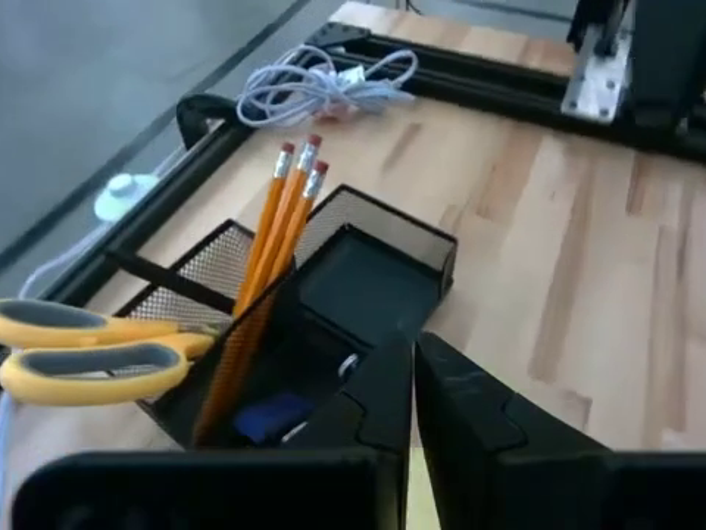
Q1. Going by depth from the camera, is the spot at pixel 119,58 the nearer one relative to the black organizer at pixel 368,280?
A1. No.

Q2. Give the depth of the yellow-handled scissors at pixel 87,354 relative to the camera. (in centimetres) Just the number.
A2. 18.7

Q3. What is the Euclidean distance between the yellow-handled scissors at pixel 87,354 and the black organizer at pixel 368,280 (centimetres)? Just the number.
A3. 21.4

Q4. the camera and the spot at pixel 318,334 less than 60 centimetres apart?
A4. Yes.

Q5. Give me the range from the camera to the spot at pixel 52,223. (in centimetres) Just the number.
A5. 156.2

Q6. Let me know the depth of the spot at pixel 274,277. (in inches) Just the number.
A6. 10.0

